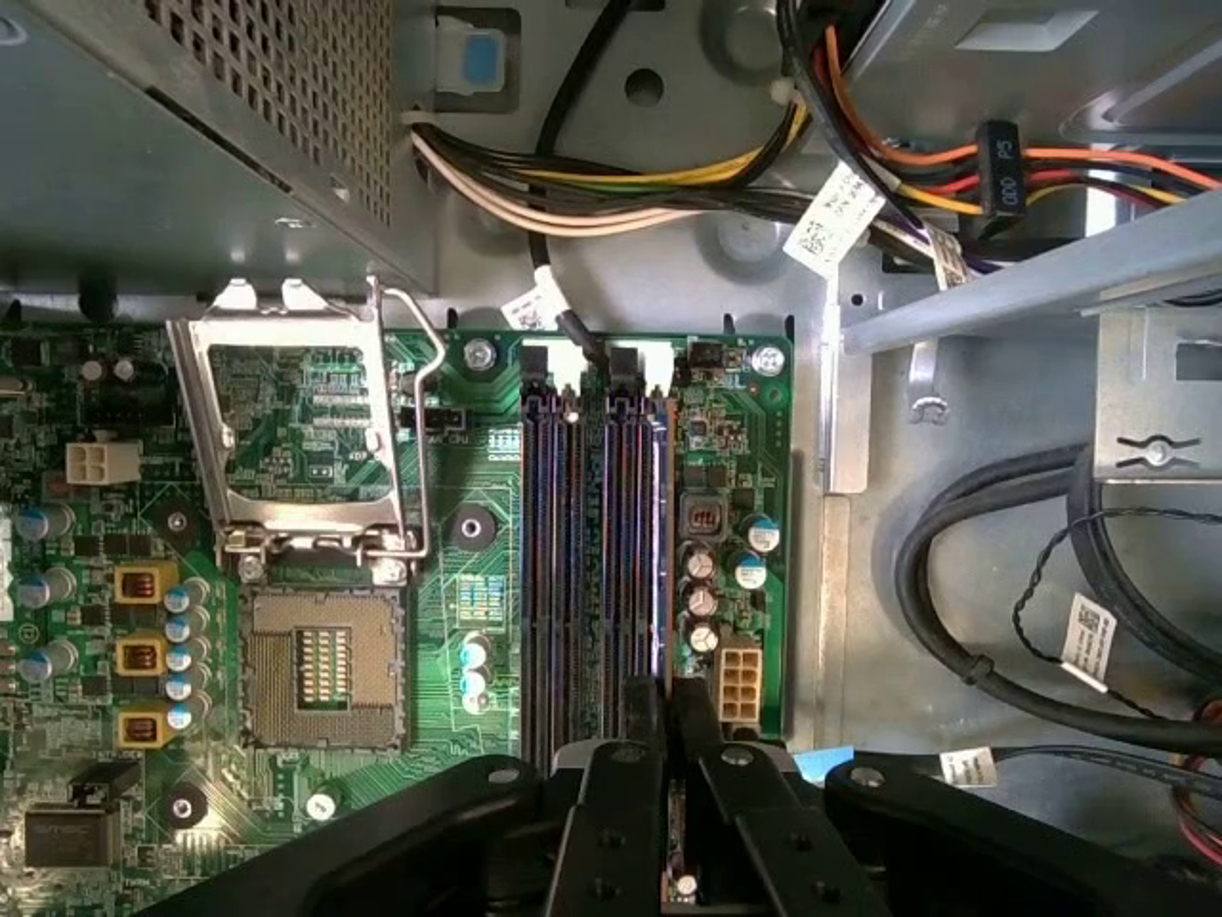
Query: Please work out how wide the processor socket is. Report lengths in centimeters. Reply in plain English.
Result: I'd estimate 4.0 cm.
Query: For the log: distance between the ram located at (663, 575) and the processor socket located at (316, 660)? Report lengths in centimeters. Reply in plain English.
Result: I get 9.2 cm.
